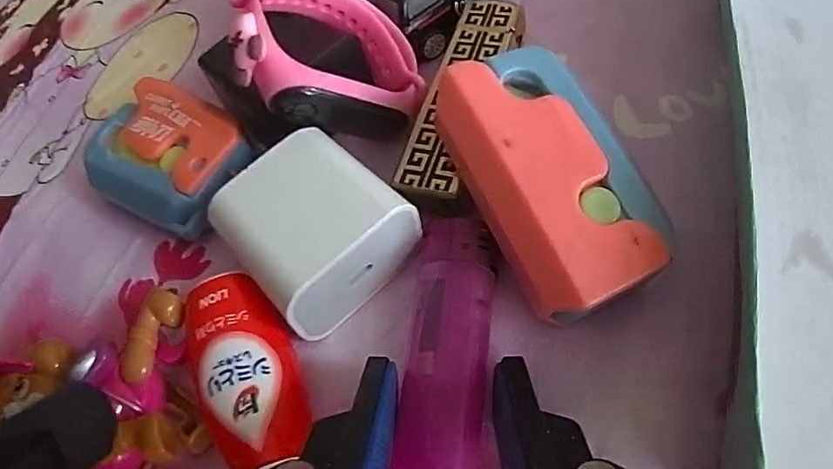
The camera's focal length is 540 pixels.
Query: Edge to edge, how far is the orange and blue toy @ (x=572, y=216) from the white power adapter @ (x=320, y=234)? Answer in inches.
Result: 0.5
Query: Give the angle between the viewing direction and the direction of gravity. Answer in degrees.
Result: 31
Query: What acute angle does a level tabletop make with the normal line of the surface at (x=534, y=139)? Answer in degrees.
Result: 76
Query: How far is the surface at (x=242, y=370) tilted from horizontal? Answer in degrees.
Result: 13
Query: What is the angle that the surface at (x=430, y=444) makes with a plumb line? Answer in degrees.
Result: 87
